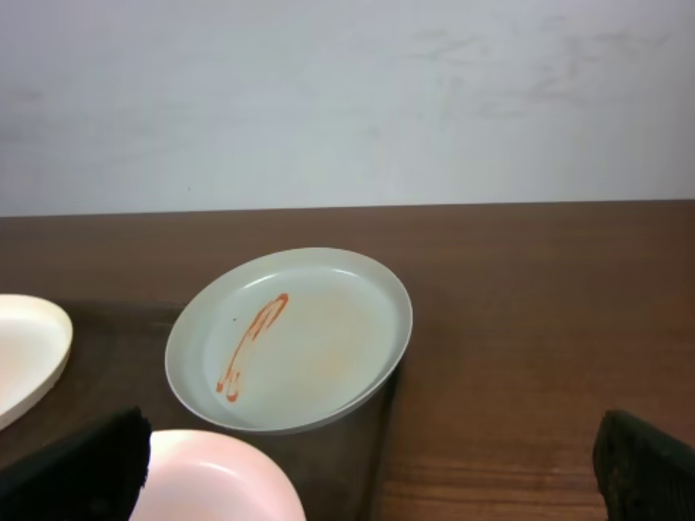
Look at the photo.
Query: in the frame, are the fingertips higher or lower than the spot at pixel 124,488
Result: Higher.
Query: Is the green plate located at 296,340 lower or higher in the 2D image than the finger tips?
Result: Higher.
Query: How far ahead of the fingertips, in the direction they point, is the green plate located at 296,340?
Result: 9.8 inches.
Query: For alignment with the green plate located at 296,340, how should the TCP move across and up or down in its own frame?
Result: 2.4 inches to the left, 5.9 inches down.
